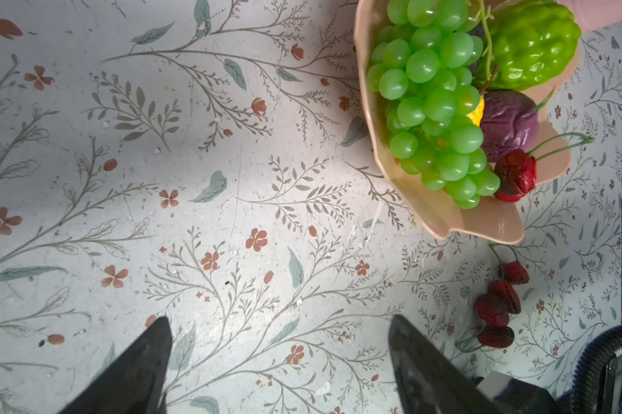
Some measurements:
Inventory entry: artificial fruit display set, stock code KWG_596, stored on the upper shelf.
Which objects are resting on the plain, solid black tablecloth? The tablecloth is pale with a floral pattern.
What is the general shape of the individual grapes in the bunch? The individual grapes are rounded, close to spherical.
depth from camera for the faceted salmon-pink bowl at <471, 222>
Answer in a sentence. I'd say 8.4 inches.
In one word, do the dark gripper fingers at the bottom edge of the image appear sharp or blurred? Blurred
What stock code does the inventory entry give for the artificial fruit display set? The stock code given for the set is KWG_596.
